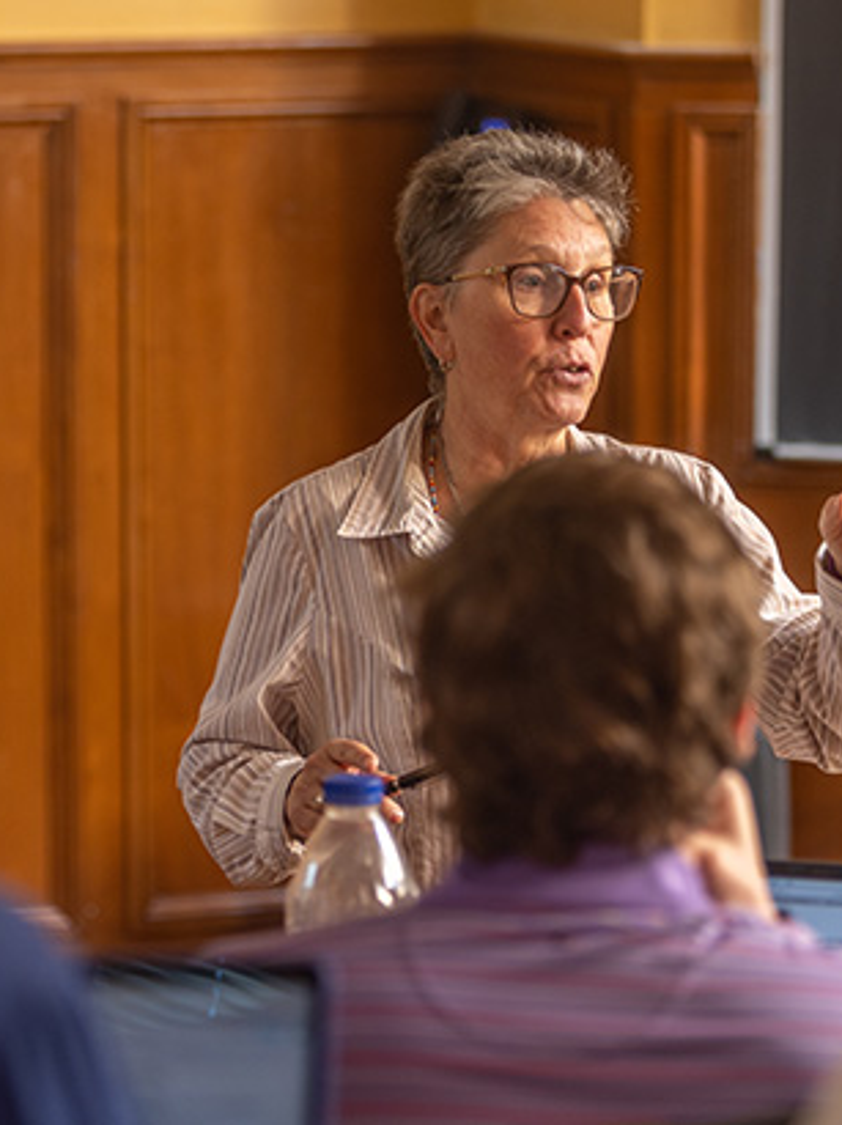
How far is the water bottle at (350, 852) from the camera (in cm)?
330.7
